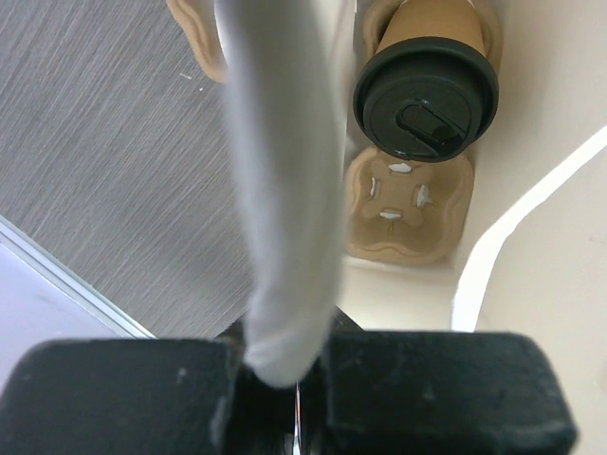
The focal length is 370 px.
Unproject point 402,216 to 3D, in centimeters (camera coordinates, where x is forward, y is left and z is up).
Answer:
(32.4, -8.5, 1.1)

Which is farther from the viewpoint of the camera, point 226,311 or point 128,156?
point 226,311

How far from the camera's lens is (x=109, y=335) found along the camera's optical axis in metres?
0.432

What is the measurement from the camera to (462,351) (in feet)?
0.112

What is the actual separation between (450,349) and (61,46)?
16.56 inches

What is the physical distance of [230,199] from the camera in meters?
0.364

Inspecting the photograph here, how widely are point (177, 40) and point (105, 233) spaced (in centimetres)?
20.5

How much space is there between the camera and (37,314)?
41.3cm

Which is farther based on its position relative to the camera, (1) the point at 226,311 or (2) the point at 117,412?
(1) the point at 226,311

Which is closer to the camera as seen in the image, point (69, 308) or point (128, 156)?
point (128, 156)

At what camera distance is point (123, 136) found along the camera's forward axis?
35.5cm

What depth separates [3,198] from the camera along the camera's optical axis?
0.383 m

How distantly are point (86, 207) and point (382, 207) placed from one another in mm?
296

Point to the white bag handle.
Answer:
(281, 190)

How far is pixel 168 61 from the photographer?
33.2 centimetres

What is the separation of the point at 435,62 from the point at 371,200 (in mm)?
136

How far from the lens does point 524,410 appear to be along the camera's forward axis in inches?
1.21

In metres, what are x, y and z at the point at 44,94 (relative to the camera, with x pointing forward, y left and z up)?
(0.349, 0.246, 0.128)
